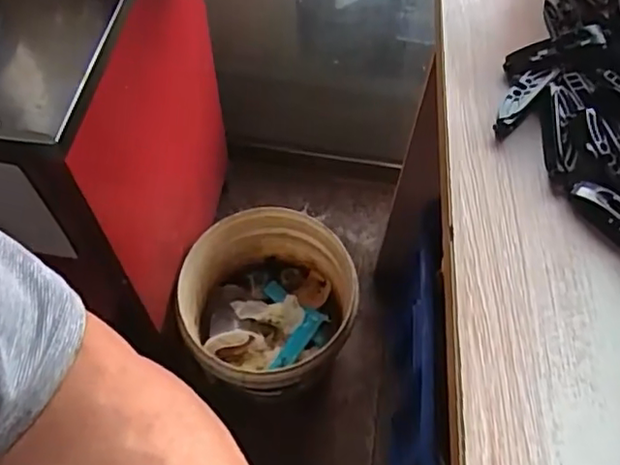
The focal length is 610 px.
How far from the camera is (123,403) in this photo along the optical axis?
0.315 metres

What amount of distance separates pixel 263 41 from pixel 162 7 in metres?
0.538

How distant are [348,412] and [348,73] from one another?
0.663 m

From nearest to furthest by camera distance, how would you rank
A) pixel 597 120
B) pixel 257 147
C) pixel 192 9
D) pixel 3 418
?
pixel 3 418 < pixel 597 120 < pixel 192 9 < pixel 257 147

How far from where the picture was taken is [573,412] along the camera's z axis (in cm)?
34.0

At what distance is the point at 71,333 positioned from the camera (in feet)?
1.078

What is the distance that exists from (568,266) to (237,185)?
94.5 cm

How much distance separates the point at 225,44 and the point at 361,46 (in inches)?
11.39

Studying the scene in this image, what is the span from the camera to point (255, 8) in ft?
3.518

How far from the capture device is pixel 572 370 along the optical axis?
0.350 m

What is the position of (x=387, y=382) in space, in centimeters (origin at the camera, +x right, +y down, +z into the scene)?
(13.2, 24.0, 103.8)

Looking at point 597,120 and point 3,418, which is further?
point 597,120

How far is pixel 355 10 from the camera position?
42.32 inches

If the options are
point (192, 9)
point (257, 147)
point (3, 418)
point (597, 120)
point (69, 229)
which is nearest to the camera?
point (3, 418)

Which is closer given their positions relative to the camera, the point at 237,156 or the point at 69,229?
the point at 69,229

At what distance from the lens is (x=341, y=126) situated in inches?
57.59

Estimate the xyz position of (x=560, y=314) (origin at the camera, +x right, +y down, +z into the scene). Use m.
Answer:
(0.152, 0.048, 0.364)

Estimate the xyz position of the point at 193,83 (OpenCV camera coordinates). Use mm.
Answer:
(-163, -215, 863)

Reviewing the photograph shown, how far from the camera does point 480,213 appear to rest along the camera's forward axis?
0.394 meters

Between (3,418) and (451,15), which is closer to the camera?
(3,418)

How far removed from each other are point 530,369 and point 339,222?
90.9 cm

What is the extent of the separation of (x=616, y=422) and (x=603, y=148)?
0.558 ft

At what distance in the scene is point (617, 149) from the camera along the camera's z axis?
0.391m
